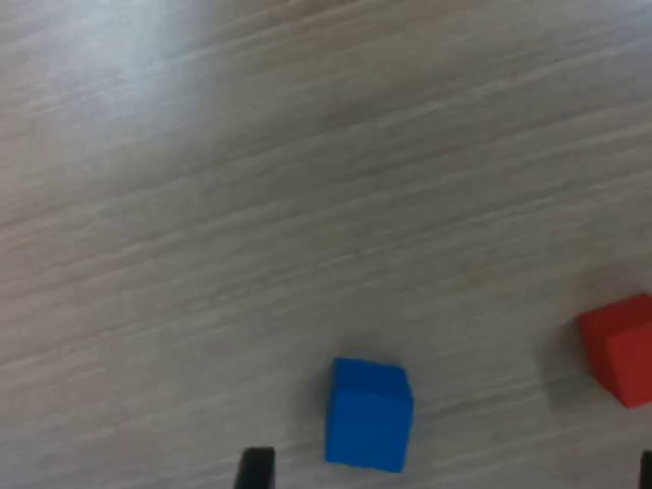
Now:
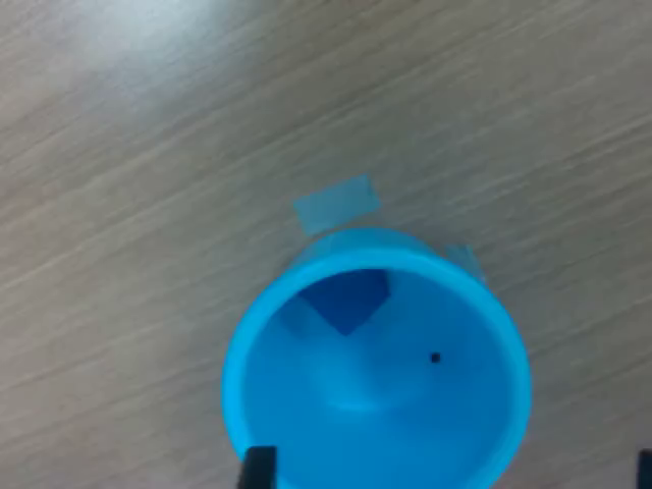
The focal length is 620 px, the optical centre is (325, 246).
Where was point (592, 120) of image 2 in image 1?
[223, 437]
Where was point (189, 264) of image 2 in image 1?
out of view
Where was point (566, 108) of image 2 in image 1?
[196, 420]
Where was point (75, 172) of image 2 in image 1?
out of view
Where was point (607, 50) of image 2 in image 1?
[240, 369]
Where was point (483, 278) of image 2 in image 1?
out of view
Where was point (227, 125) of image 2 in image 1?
out of view
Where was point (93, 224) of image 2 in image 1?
out of view
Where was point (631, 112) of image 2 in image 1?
[264, 435]
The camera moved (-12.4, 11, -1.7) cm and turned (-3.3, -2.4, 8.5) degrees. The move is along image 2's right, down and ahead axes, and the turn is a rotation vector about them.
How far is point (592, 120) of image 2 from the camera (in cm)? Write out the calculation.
Same point in image 1: (223, 437)
Lens distortion: small
Without the rotation = (223, 437) rotated by (3.3, 2.4, -8.5) degrees = (277, 409)
Parallax in x = 277 − 592 = -315 px
Pixels from centre = 277 − 325 = -48 px
Depth = (focal length × move right − pixels from centre × move ahead) / parallax = (620 × (-12.4) − (-48) × (-1.7)) / (-315) = (-7688 − 81.6) / (-315) = -7769.6 / (-315) = 24.7 cm
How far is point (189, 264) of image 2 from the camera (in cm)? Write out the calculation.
Same point in image 1: out of view, so can't triangulate
Depth ≈ 26.8 cm
